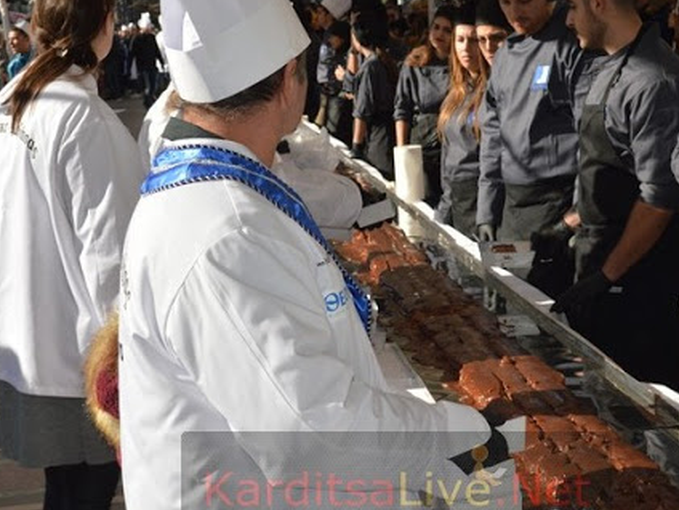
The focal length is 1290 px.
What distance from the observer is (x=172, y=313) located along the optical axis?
1.73 m

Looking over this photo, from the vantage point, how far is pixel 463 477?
1895 millimetres

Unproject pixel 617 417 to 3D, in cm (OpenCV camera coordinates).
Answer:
(62, 36, 287)

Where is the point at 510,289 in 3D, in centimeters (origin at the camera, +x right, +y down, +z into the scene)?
(54, 11, 410)

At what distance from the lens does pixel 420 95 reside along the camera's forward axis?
8.54 meters

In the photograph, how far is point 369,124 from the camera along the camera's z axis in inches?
419

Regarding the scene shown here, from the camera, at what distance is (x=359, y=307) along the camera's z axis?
6.47 ft

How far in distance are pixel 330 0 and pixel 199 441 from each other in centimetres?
1415

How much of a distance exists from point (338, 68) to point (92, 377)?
448 inches

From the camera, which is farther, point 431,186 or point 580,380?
point 431,186

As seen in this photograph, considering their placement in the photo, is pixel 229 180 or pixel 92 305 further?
pixel 92 305

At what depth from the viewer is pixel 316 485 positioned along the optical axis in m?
1.84

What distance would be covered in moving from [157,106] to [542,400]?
172 centimetres

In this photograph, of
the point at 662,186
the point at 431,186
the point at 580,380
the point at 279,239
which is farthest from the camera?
the point at 431,186

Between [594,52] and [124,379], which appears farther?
[594,52]

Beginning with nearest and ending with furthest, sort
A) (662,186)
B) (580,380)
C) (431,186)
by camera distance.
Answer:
1. (580,380)
2. (662,186)
3. (431,186)

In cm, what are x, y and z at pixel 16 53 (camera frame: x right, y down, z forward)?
(-357, -222, 1459)

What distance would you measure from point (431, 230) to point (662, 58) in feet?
5.36

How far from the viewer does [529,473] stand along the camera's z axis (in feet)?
8.19

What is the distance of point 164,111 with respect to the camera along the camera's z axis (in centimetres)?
354

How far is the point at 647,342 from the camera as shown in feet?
14.1

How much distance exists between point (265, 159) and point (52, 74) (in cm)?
147

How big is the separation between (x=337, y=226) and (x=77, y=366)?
1121 mm
